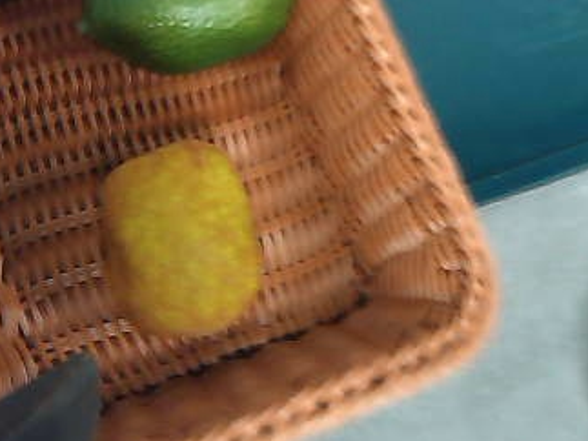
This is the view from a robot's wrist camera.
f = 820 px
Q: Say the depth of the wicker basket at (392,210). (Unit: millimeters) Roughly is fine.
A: Approx. 328 mm.
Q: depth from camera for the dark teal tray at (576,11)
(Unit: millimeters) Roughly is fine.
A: Approx. 416 mm.
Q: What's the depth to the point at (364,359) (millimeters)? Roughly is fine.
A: Approx. 289 mm.
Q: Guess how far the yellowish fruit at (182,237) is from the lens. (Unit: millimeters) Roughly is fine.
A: Approx. 293 mm.
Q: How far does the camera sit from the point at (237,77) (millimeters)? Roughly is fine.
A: Approx. 365 mm.
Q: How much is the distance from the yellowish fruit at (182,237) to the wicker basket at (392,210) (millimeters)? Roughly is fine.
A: Approx. 85 mm.
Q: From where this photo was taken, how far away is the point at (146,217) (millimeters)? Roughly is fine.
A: Approx. 292 mm.
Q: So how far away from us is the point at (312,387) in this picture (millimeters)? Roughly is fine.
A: Approx. 281 mm.
